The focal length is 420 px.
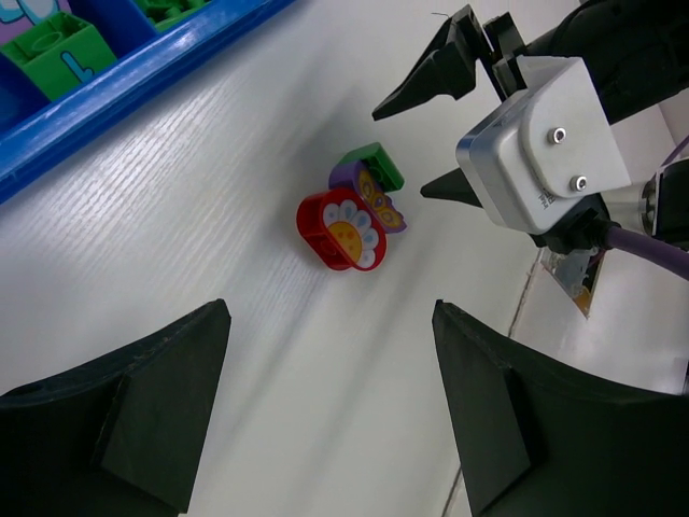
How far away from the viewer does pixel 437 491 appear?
37.7cm

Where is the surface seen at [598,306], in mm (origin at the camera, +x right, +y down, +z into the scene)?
(328, 62, 551)

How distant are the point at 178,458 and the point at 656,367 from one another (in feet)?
2.58

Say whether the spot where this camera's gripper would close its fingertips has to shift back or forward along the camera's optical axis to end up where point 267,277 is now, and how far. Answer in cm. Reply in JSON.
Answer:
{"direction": "forward", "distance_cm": 13.3}

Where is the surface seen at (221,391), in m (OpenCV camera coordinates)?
(-0.080, 0.083, 0.263)

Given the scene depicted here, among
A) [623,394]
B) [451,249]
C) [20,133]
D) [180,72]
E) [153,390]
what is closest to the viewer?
[623,394]

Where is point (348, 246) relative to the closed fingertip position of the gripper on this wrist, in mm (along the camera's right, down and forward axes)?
(6, -27, 134)

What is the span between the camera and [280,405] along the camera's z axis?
0.29m

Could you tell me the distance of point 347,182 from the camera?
28.9cm

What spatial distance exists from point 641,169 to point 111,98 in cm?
71.2

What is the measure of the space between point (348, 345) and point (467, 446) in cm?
21.3

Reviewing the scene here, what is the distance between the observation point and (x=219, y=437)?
26.2 cm

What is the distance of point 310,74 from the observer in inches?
11.91

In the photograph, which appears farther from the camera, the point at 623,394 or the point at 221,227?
the point at 221,227

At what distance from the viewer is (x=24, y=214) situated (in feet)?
0.68

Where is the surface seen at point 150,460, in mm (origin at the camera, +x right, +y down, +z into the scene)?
(-44, 44, 92)

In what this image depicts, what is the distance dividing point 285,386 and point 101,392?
0.22m

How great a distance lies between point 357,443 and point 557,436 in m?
0.29

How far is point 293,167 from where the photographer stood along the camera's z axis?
0.29 m

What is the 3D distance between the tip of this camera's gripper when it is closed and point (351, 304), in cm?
17.4

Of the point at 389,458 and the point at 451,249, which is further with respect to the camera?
the point at 451,249

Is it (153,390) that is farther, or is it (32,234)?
(32,234)

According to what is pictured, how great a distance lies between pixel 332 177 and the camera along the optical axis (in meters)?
0.30

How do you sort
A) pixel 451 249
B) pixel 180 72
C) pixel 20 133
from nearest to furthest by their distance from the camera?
pixel 20 133
pixel 180 72
pixel 451 249

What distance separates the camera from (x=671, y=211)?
41.3 centimetres

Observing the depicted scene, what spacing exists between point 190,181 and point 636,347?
668 millimetres

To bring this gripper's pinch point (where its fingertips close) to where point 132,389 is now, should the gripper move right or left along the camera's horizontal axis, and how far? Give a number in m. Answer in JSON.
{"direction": "left", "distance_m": 0.037}
